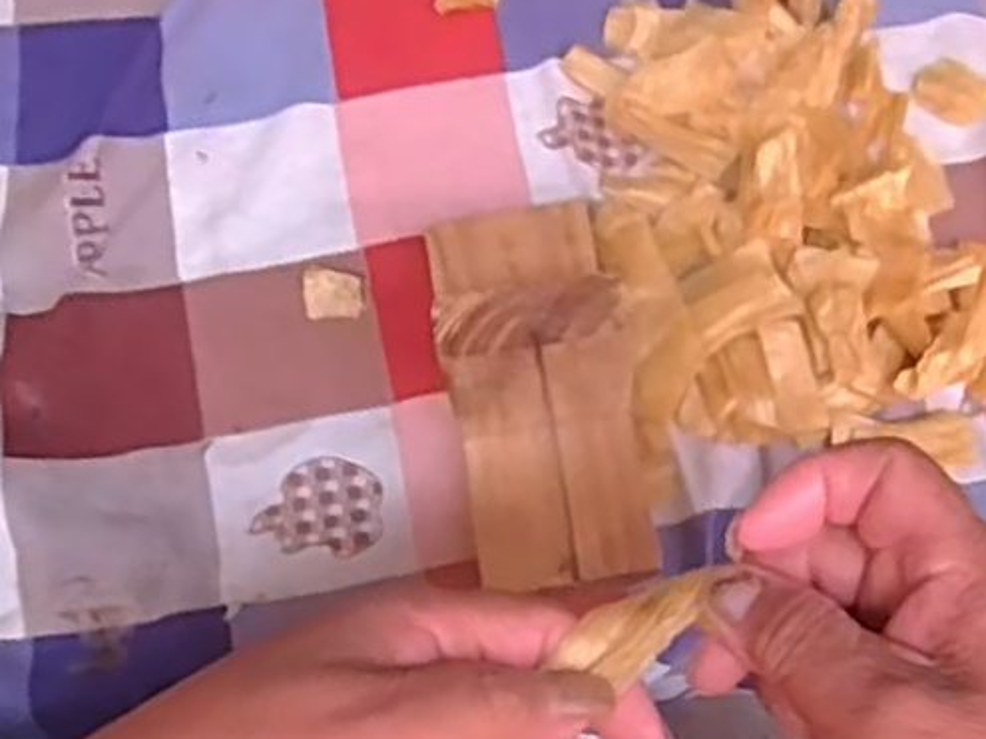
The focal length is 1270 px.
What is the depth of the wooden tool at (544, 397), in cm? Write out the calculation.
Edge pixels: (512, 210), (582, 582)
Actual size parallel to the image plane ≈ 14.2 cm
Size in pixels = √((582 - 512)² + (582 - 210)²) = 379 px
Distance from the camera = focal length · actual size / size in pixels = 1270 · 14.2 / 379 = 47.6 cm
